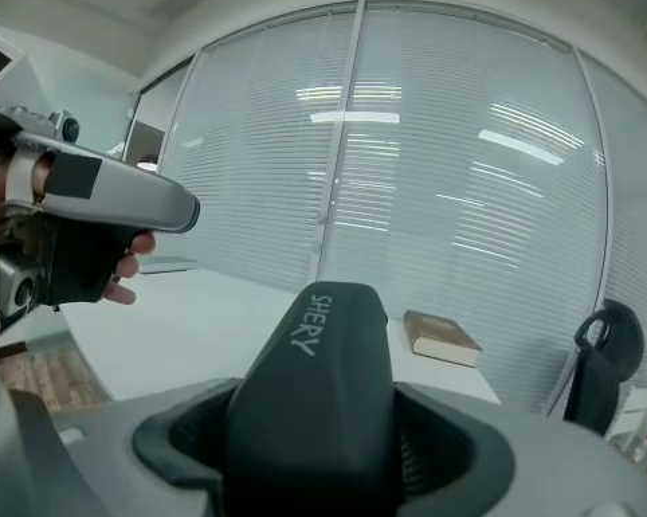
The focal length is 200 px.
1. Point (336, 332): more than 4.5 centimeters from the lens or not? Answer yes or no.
Yes.
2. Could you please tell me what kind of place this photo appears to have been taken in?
An office-like room
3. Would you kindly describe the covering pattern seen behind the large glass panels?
The glass panels show the thin horizontal lines of closed blinds.
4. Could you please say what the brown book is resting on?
The white table
